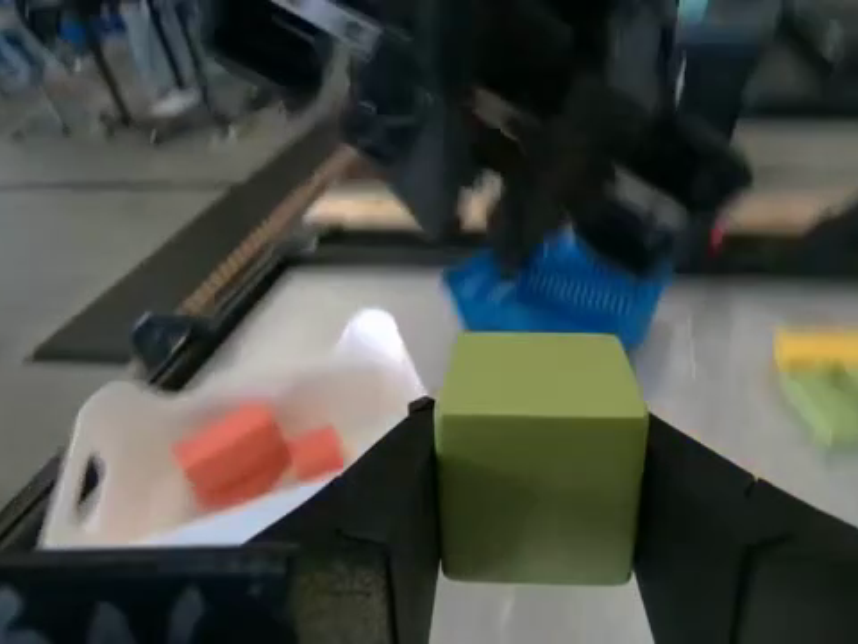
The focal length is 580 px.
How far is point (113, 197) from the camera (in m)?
3.016
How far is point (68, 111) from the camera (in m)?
4.056
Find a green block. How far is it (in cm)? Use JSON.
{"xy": [542, 455], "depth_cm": 8.5}
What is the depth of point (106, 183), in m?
3.195
